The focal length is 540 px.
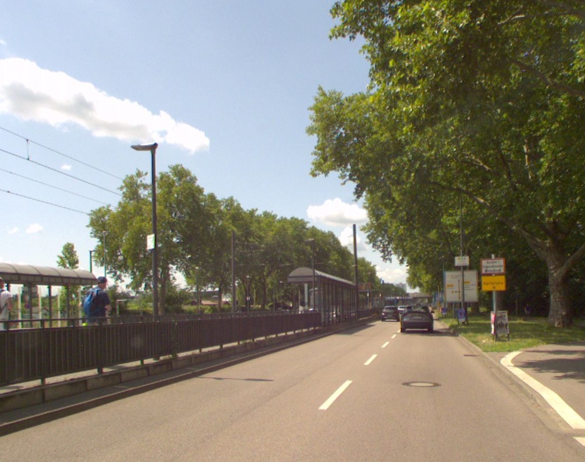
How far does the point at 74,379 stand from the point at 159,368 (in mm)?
2565

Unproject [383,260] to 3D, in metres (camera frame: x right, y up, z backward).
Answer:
(11.12, -3.68, -64.93)

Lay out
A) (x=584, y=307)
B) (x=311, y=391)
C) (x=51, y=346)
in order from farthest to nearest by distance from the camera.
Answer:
(x=584, y=307) > (x=311, y=391) > (x=51, y=346)

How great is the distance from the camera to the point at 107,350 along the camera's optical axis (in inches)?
373

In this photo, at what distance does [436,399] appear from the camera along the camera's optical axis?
28.6 feet

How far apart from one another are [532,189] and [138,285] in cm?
4690

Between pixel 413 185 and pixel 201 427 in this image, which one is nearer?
pixel 201 427

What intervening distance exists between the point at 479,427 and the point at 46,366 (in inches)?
244

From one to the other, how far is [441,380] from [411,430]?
182 inches

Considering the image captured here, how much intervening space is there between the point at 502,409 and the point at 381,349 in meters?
11.4

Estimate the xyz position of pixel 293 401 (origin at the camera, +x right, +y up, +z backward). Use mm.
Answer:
(30, -2726, -8405)

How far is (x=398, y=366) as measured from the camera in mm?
13321

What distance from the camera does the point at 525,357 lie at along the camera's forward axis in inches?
563

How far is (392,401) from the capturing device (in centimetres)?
837

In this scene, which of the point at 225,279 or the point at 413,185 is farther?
the point at 225,279

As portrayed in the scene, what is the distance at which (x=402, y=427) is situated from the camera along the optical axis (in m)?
6.61

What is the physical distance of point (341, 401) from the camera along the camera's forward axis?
8.42 metres

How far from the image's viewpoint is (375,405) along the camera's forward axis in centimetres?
814

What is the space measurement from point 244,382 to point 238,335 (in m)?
5.50

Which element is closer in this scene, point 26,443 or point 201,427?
point 26,443

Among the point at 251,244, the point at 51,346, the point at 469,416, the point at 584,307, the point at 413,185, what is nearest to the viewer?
the point at 469,416

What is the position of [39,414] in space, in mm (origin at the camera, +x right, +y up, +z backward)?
(-3275, -2341, -6795)

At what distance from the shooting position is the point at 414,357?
1580cm
